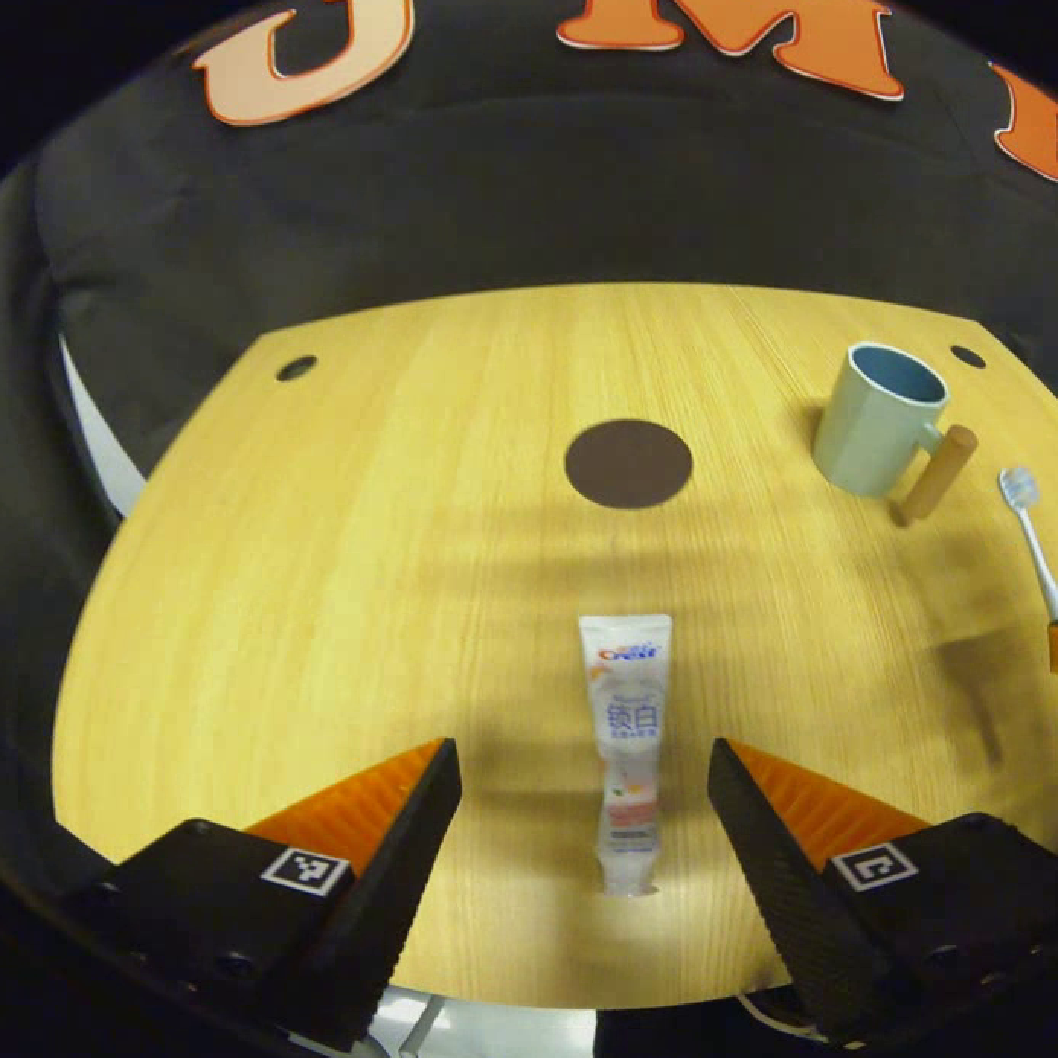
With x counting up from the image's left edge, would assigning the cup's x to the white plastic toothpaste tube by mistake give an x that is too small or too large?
too large
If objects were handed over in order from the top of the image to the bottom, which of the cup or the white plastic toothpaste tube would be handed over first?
the cup
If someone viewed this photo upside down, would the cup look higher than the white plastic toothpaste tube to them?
no
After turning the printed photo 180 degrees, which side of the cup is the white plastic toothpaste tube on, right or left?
right
